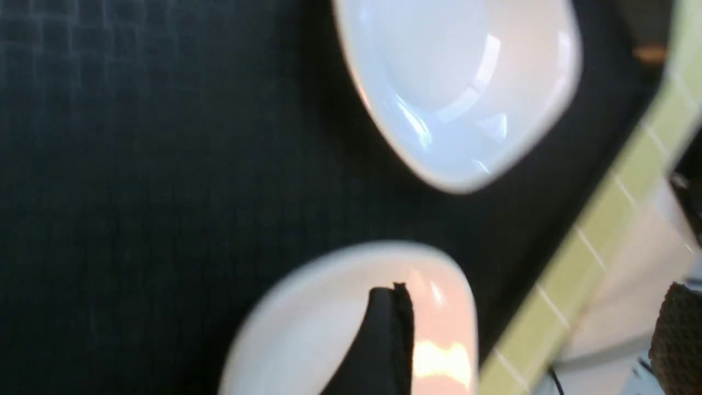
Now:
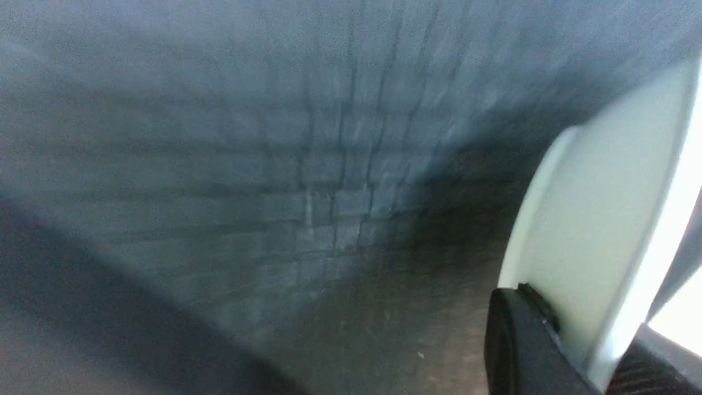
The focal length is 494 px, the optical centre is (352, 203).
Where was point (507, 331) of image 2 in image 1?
on the gripper
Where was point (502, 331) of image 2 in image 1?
on the gripper
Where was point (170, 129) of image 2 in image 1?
out of view
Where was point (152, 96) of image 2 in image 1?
out of view
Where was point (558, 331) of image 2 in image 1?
on the gripper
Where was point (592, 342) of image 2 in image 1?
moved
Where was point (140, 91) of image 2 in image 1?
out of view
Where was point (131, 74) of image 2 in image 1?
out of view
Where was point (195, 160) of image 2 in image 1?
out of view
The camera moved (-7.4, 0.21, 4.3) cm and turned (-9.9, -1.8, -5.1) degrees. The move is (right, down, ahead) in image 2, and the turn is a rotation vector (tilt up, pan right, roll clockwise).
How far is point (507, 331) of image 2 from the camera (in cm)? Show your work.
Same point in image 1: it moves with the camera, so can't triangulate
Depth ≈ 10.2 cm
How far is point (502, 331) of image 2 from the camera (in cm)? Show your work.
Same point in image 1: it moves with the camera, so can't triangulate
Depth ≈ 11.0 cm
